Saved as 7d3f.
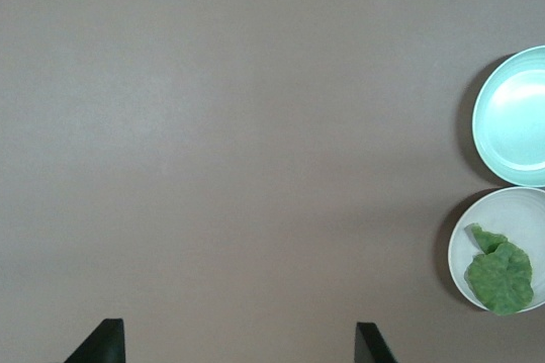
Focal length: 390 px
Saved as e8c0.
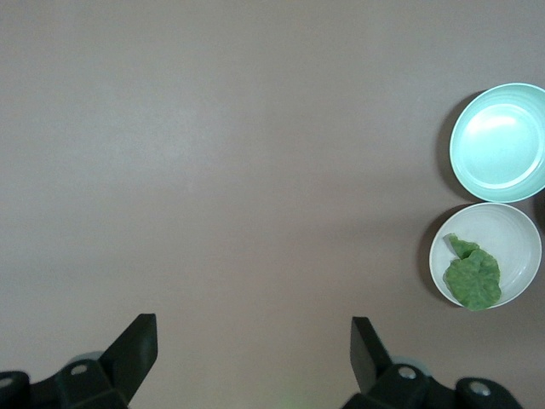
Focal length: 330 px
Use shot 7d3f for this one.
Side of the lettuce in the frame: right.
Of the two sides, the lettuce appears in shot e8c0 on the right.
